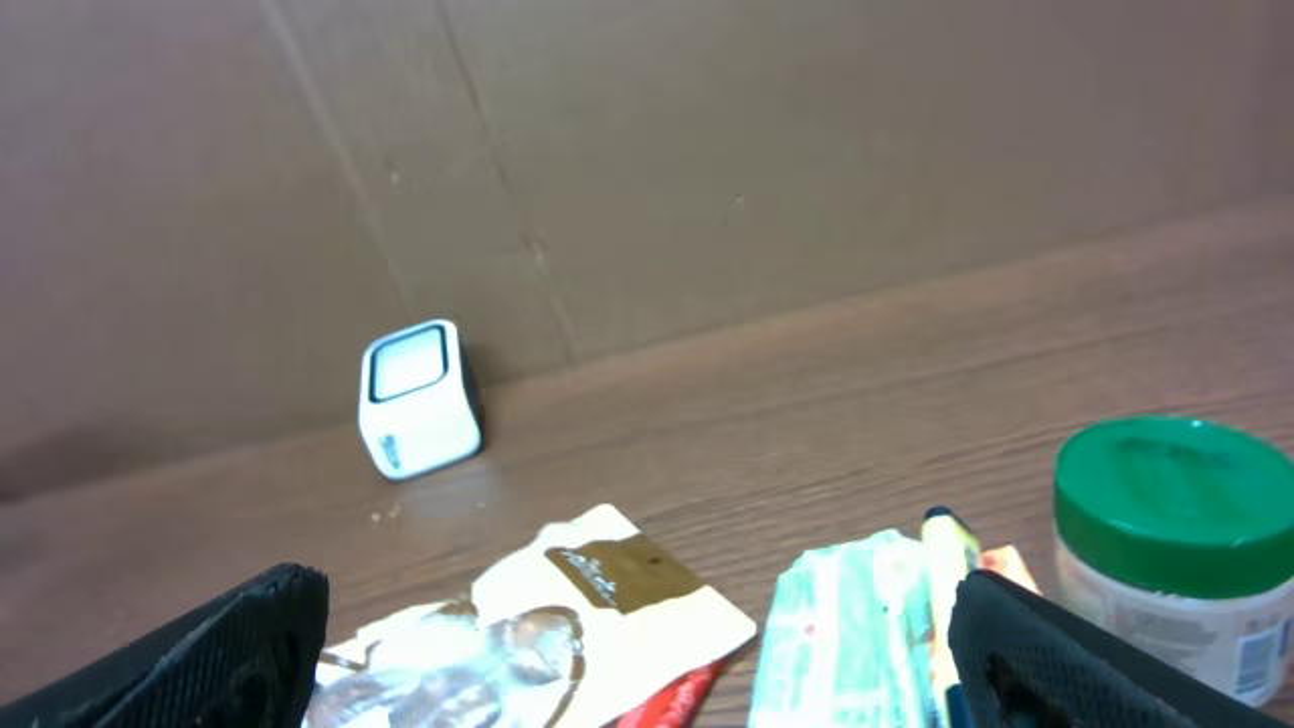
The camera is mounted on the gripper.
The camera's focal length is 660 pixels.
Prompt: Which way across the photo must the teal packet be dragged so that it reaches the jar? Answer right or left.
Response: right

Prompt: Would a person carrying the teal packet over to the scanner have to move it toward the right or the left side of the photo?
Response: left

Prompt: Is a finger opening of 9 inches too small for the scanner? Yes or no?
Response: no

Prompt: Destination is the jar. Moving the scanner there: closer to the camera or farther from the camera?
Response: closer

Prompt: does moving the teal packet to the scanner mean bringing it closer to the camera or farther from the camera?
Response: farther

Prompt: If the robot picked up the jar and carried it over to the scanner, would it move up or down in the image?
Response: up

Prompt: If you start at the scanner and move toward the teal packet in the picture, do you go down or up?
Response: down

